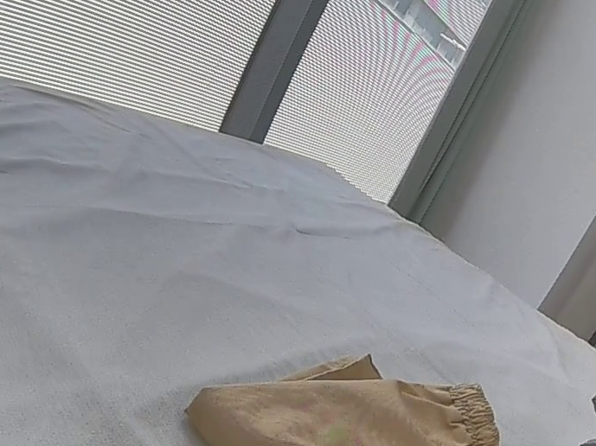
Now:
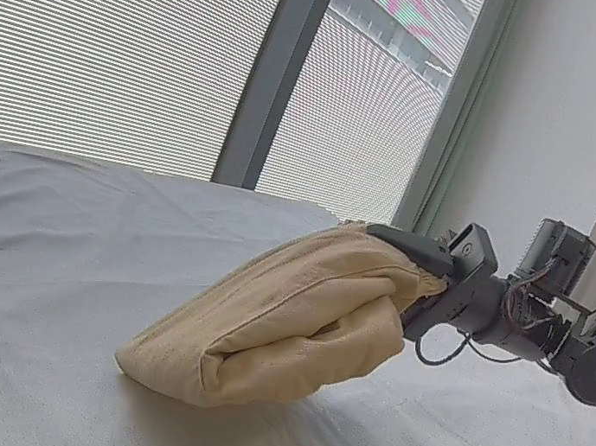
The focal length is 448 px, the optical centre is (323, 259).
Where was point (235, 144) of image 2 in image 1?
[242, 105]
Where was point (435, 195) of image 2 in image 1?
[440, 169]
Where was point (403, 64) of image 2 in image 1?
[417, 35]
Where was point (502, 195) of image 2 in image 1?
[507, 175]
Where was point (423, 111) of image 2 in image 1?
[434, 84]
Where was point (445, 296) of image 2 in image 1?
moved
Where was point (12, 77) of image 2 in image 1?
[22, 20]
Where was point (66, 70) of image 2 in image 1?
[77, 16]
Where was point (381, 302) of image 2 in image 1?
moved
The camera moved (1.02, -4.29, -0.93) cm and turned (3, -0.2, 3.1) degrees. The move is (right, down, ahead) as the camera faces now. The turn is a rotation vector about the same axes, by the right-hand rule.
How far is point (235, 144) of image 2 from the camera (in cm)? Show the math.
Same point in image 1: (242, 105)
Lens distortion: too large to triangulate
Estimated depth ≈ 152.1 cm
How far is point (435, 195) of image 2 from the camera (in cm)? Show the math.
Same point in image 1: (440, 169)
Lens distortion: small
Without the rotation = (440, 169) rotated by (-3, 0.2, -3.1) degrees = (436, 187)
Disparity in y = 187 - 195 = -8 px, too small to triangulate
Estimated depth ≈ 215.7 cm
